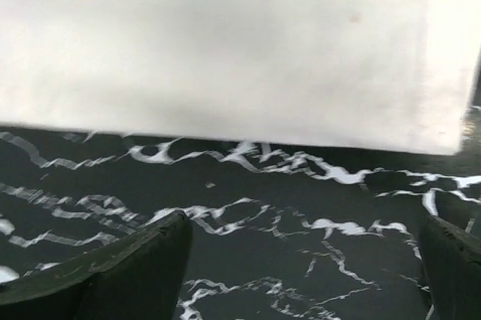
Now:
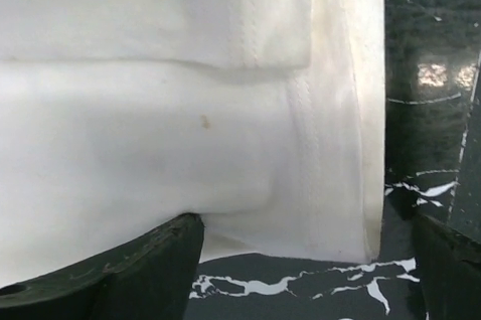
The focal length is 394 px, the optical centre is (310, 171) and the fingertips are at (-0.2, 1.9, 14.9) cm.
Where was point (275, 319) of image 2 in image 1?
[341, 209]
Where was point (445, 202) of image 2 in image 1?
out of view
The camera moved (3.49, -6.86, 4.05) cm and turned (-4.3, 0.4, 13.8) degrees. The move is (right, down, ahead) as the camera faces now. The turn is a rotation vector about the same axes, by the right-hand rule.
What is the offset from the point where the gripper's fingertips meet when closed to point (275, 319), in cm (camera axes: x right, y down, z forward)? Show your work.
In image 1: (341, 209)
Lens distortion: small
Without the rotation = (341, 209) rotated by (4.3, -0.4, -13.8) degrees = (343, 171)
Disparity in y = 171 − 319 = -148 px
Pixels from centre = 171 − 171 = 0 px
Depth = (focal length × move down − pixels from centre × move ahead) / disparity = (394 × (-6.86) − 0 × 4.05) / (-148) = (-2702.84 − 0) / (-148) = -2702.84 / (-148) = 18.3 cm
Right of the camera = (x − centre x) × depth / focal length = (275 − 310) × 18.3 / 394 = -1.6 cm
Down from the camera = (y − centre y) × depth / focal length = (319 − 171) × 18.3 / 394 = 6.9 cm
From the fingertips = (right, down, depth) − fingertips = (-1.6, 6.9, 18.3) − (-0.2, 1.9, 14.9) = (-1.4, 5.0, 3.4) cm
Is that point where the fingertips would close? no
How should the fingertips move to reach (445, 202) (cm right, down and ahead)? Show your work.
In image 1: out of view, so can't triangulate
Estimated depth ≈ 15.1 cm
Right of the camera = (x − centre x) × depth / focal length = (445 − 310) × 15.1 / 394 = 5.2 cm
Down from the camera = (y − centre y) × depth / focal length = (202 − 171) × 15.1 / 394 = 1.2 cm
From the fingertips = (right, down, depth) − fingertips = (5.2, 1.2, 15.1) − (-0.2, 1.9, 14.9) = (5.4, -0.7, 0.2) cm
Is that point where the fingertips would close? no
